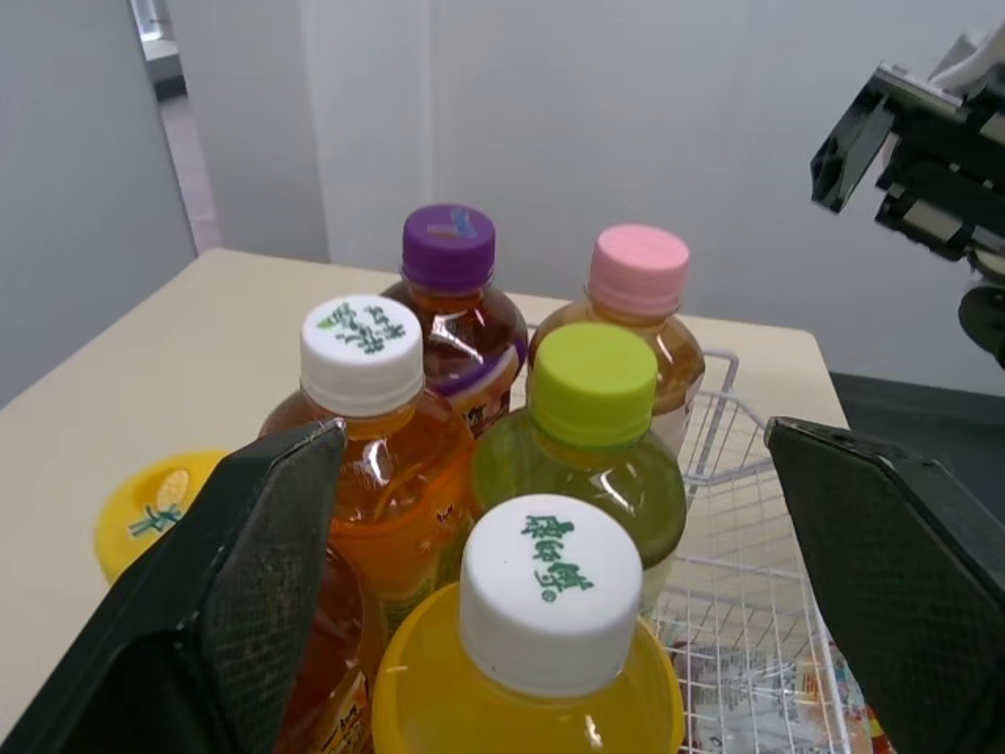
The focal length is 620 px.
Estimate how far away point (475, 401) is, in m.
0.21
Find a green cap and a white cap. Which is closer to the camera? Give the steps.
Green cap: pixel (594, 369), depth ≈ 14.3 cm
White cap: pixel (545, 629), depth ≈ 8.5 cm
Compare the depths: 8.5 < 14.3
Closer: white cap
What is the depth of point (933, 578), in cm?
6.4
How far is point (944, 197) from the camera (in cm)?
21.8
